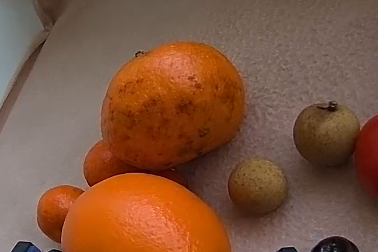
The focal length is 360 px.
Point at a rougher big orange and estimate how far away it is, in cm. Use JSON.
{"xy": [173, 106], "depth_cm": 14.6}
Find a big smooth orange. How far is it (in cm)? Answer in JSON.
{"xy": [146, 248], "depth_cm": 12.4}
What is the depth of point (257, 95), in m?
0.186
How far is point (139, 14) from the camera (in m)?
0.296
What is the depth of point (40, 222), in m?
0.214
